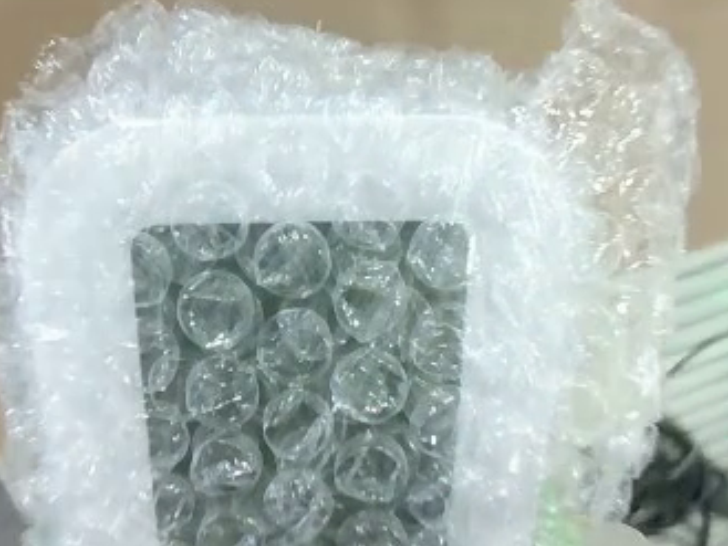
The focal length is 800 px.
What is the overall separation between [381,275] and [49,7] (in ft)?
1.523

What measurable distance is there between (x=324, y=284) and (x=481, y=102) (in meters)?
0.027

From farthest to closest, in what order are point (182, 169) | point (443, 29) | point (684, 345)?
point (684, 345)
point (443, 29)
point (182, 169)

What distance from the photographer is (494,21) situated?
515 millimetres

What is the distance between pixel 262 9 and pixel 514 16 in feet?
0.551

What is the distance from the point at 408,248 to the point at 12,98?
1.580ft

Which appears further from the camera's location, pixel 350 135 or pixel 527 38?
pixel 527 38

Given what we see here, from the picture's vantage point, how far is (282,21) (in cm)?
49.7

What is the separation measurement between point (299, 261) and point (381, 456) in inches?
1.05

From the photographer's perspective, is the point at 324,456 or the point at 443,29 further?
the point at 443,29

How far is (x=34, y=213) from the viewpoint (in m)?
0.083

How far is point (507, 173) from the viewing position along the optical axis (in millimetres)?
89

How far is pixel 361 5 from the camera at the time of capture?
499 millimetres

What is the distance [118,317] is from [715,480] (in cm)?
96.4

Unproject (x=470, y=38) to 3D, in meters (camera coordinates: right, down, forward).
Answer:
(0.073, -0.155, 0.519)

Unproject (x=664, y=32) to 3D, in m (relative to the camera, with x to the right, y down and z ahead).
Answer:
(0.217, -0.169, 0.530)

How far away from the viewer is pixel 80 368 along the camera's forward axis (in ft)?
0.290

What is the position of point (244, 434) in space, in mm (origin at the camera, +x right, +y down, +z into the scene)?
(-14, 19, 93)

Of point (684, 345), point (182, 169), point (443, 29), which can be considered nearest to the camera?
point (182, 169)

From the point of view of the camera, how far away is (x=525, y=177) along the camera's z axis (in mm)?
90

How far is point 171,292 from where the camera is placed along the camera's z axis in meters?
0.087

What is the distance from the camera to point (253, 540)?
97 millimetres
